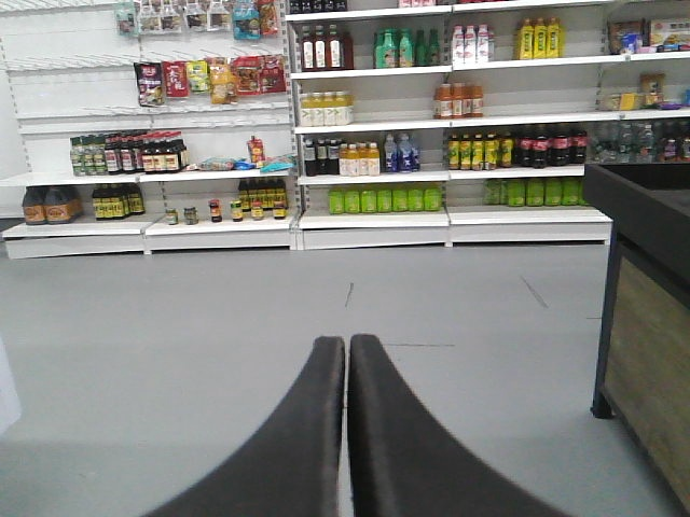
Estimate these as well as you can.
Of point (275, 347) and the display bin seen at (651, 323), the one sitting further away is point (275, 347).
The range from the camera to point (554, 169) is 3.00 m.
From point (551, 447) to the display bin seen at (651, 323) it is 0.48 m.
